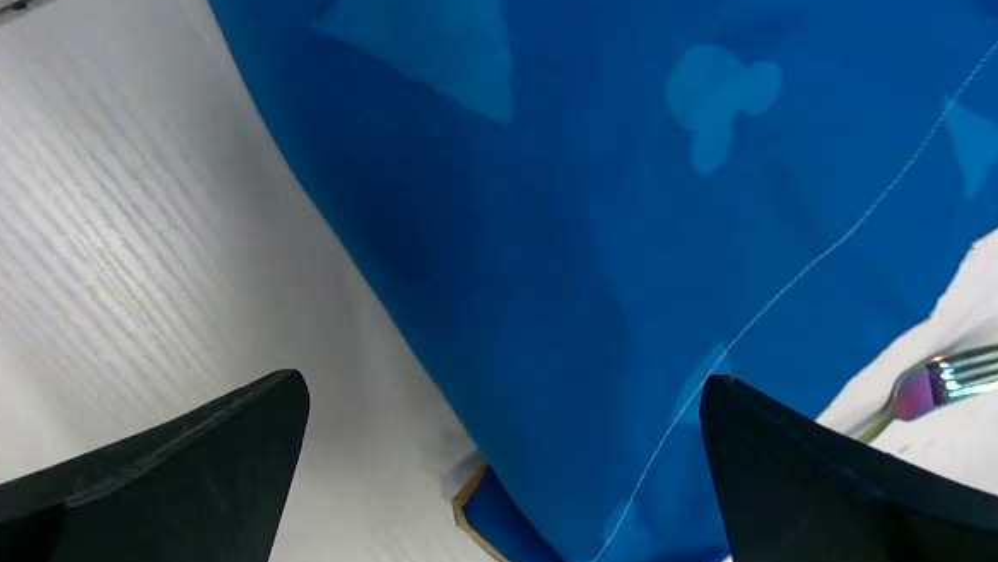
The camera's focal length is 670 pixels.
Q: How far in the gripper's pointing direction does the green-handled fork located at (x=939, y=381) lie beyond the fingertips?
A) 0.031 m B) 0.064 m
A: B
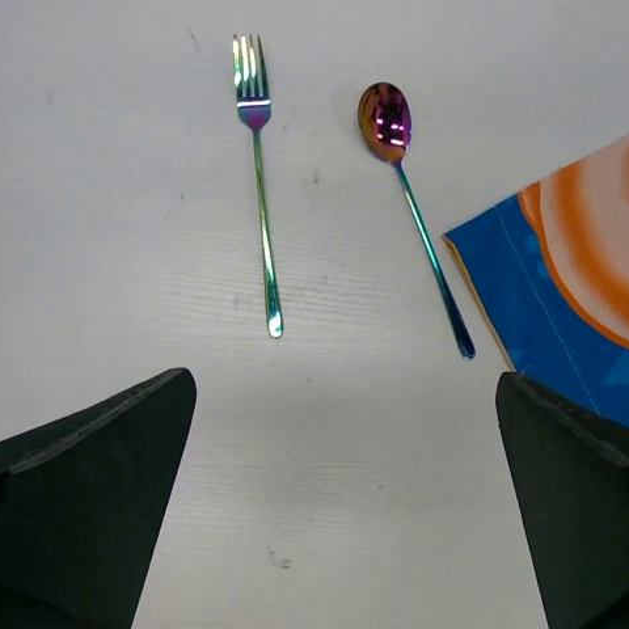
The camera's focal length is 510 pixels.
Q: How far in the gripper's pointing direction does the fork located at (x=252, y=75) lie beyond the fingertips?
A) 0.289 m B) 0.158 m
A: A
